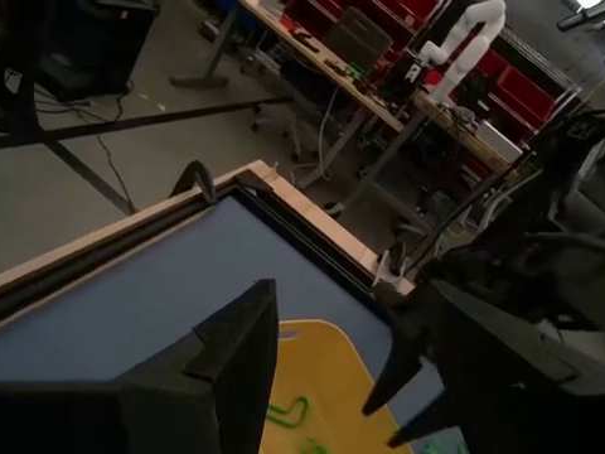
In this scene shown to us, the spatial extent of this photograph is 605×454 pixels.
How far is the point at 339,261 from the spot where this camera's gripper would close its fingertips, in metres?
0.589

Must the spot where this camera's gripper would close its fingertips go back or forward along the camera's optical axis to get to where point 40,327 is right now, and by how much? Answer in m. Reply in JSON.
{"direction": "forward", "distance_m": 0.249}

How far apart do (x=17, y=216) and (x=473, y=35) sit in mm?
2342

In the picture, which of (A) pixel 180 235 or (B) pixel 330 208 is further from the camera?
(B) pixel 330 208

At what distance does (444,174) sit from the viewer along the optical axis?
10.669 ft

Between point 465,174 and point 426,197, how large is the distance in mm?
354

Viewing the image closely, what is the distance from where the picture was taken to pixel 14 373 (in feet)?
1.051

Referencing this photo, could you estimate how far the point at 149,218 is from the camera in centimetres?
51.6

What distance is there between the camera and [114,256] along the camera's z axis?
17.89 inches

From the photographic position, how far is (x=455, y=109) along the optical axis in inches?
96.51

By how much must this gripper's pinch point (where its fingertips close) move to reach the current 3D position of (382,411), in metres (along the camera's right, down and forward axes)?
(0.066, 0.165, 0.294)

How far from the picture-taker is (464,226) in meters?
3.113

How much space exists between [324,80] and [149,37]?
148.1 centimetres

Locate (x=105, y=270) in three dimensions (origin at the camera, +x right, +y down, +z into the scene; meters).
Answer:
(-0.208, 0.046, 0.438)

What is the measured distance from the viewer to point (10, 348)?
333mm

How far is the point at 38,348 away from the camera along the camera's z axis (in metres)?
0.344

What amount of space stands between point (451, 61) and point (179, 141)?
5.434ft

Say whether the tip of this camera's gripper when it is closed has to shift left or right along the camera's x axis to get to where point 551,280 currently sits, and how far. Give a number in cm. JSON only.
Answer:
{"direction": "right", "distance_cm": 15.9}

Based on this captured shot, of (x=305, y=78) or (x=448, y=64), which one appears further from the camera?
(x=305, y=78)

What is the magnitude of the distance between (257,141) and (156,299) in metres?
2.692

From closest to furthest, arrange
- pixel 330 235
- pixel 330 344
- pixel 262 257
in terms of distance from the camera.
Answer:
pixel 330 344 → pixel 262 257 → pixel 330 235

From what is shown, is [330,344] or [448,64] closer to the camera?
[330,344]

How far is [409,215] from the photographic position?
320.3cm

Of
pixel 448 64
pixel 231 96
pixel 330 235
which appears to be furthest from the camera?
pixel 231 96

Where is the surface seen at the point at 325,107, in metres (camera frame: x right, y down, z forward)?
(0.173, -0.874, 2.995)

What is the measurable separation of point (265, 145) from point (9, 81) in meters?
1.642

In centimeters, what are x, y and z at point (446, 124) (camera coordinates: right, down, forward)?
(85.8, -61.0, 238.9)
